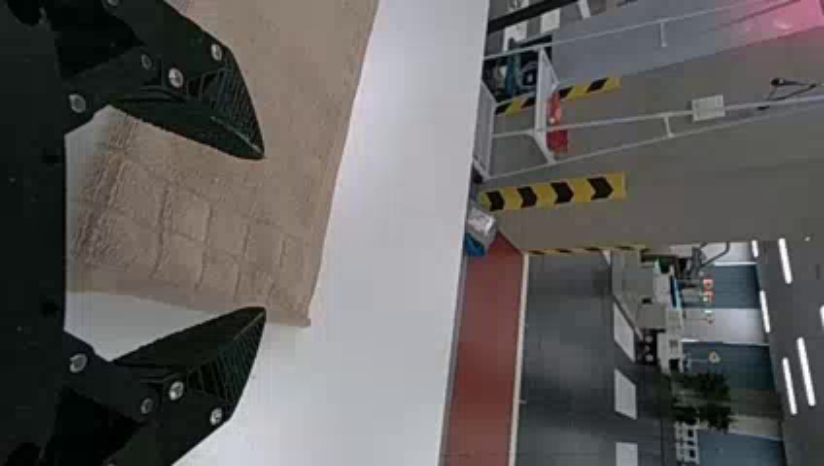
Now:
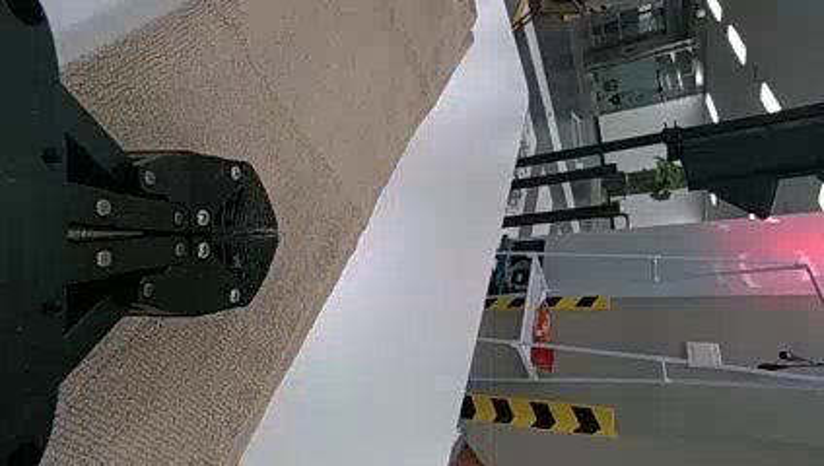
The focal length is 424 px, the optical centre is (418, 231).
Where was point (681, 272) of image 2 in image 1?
[690, 32]
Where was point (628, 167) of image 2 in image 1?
out of view
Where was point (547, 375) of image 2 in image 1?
[563, 157]
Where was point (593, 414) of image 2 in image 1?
[607, 181]
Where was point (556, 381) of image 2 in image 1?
[572, 160]
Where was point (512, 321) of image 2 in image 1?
[526, 118]
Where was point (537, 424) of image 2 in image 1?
[558, 200]
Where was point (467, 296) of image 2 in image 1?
[469, 26]
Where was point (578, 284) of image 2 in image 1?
[587, 69]
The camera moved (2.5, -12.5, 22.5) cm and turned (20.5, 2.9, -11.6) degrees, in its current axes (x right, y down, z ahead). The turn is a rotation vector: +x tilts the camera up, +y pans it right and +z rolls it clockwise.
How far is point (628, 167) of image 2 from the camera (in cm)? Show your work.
Match in image 1: out of view, so can't triangulate
Depth: about 907.8 cm
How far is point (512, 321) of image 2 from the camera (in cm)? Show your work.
Match in image 1: (526, 118)
Lens distortion: small
Without the rotation = (526, 118) rotated by (-20.5, -2.9, 11.6) degrees = (506, 293)
Disparity in y = 293 - 321 = -28 px
Pixels from centre = 293 - 231 = 62 px
Depth = (focal length * move down - pixels from centre * move ahead) / disparity = (424 * (-12.5) - 62 * 22.5) / (-28) = (-5300 - 1395) / (-28) = -6695 / (-28) = 239.1 cm
